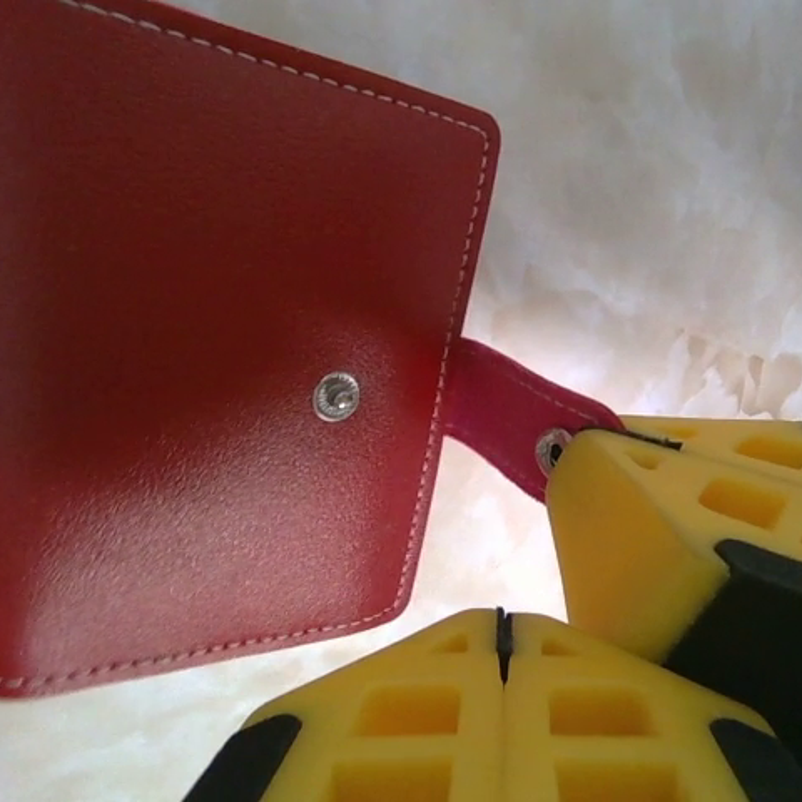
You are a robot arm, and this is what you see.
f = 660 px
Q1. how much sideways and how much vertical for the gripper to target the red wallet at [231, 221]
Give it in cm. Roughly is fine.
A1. Move 4 cm to the left and 5 cm up.

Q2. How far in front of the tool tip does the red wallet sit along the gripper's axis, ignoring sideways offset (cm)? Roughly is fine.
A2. Something like 3 cm.

